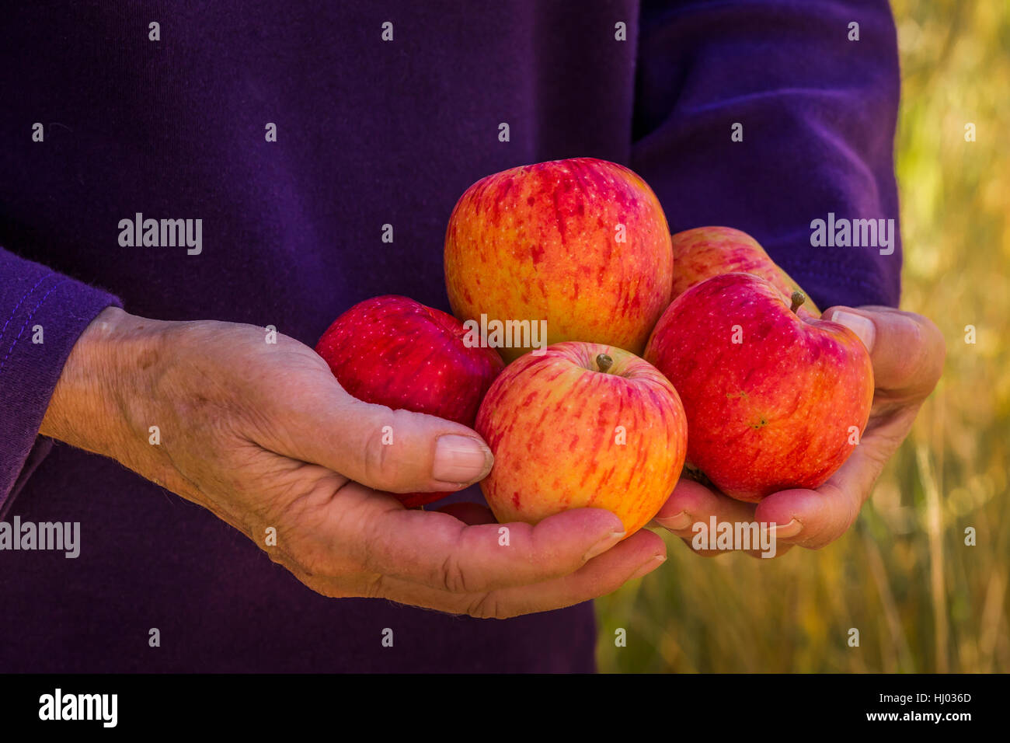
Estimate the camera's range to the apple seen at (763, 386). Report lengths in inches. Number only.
16.2
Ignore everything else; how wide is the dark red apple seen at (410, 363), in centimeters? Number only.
6.3
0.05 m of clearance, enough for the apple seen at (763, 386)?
no
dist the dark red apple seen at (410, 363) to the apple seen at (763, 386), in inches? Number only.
4.4
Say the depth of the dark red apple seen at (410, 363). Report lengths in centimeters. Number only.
42.1
